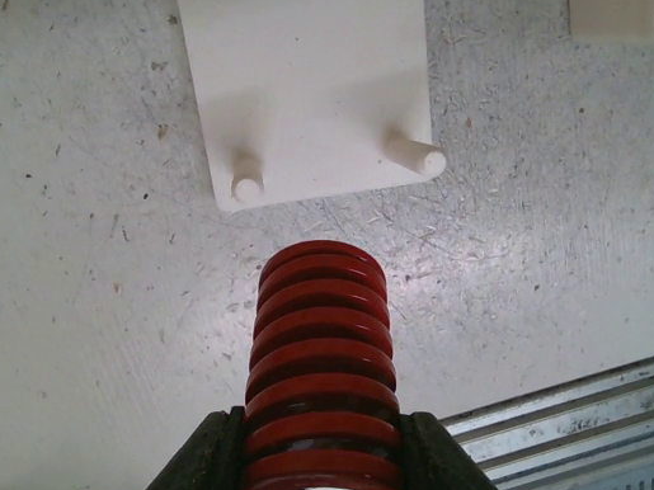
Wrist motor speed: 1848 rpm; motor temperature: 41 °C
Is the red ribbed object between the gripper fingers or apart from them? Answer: Between the fingers
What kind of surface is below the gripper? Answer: It is a pale, scuffed surface with scratches and small dark specks.
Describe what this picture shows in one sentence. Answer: A red ribbed object that looks like a coil spring sits between dark gripper fingers, with a white plate with two pegs beyond it.
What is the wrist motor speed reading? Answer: 1848 rpm
Estimate the distance from the camera to the large red spring located at (318,349). Answer: 9.0 centimeters
